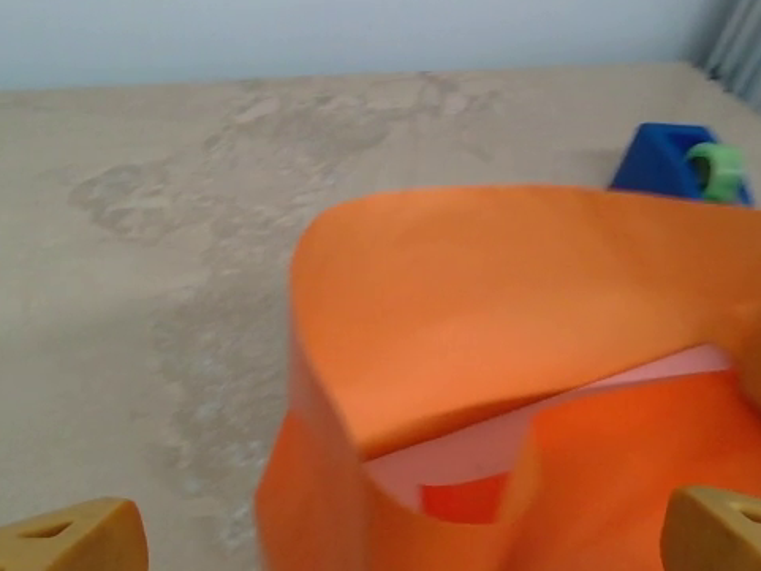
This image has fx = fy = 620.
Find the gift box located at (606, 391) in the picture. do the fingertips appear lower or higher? The fingertips are lower in the picture.
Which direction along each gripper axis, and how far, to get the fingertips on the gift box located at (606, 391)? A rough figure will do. Move the gripper 6 cm to the right, 3 cm down and 7 cm forward.
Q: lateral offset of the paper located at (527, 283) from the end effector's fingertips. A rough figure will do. 3 cm to the right or so.
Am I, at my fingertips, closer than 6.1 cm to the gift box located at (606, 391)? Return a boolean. False
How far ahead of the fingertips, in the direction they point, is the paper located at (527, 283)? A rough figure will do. 7 cm in the pointing direction.
